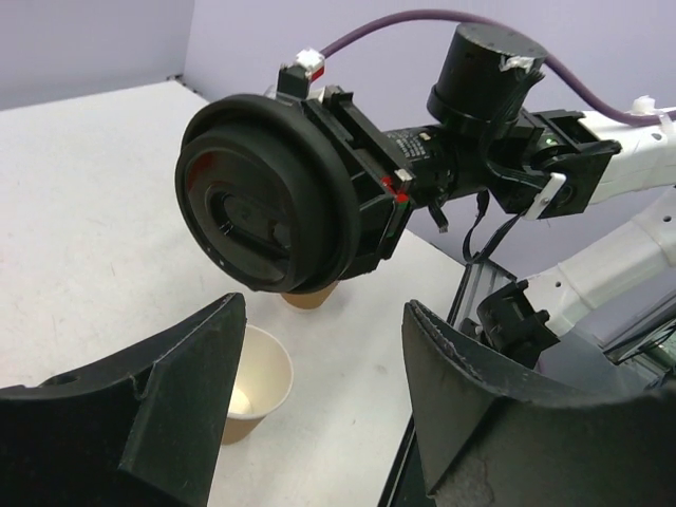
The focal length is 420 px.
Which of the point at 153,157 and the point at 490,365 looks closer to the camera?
the point at 490,365

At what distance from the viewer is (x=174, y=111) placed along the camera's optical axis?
773 mm

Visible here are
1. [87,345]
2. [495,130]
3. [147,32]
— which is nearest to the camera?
[495,130]

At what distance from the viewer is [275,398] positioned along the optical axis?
36.1cm

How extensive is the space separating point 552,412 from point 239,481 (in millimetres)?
387

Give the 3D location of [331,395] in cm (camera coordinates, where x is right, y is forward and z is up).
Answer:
(-0.5, 46.8, -15.5)

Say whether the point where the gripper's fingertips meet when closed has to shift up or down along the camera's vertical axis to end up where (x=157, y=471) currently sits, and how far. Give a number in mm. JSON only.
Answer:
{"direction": "down", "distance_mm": 25}

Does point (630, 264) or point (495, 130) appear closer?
point (495, 130)

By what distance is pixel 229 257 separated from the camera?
0.18m

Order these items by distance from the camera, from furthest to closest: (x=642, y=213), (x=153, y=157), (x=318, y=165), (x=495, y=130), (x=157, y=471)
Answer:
1. (x=153, y=157)
2. (x=642, y=213)
3. (x=495, y=130)
4. (x=318, y=165)
5. (x=157, y=471)

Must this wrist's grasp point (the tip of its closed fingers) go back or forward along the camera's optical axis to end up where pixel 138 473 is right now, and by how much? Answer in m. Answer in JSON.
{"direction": "back", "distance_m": 0.076}

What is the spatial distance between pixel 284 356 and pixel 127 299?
0.672 ft

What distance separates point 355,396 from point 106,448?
1.446 ft

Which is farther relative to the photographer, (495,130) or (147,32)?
(147,32)

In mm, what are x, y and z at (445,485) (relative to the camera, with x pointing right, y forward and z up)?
(24, 89, -49)

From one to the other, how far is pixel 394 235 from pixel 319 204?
10.2 cm

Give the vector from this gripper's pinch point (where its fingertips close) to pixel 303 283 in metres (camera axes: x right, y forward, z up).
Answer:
(-0.009, 0.032, 0.006)

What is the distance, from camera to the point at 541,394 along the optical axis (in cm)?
6.7

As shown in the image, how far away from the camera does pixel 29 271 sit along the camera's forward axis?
43.0cm

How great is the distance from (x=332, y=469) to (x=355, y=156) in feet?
1.05

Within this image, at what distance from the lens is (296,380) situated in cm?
46.4

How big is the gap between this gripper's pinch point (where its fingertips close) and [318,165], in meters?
0.05

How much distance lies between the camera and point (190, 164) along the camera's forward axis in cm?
16.7

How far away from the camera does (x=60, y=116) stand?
0.63 metres

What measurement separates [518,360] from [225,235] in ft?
1.36

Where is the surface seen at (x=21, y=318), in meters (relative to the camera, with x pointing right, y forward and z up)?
(-0.301, 0.393, -0.058)

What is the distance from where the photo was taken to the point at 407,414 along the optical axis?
19.29 inches
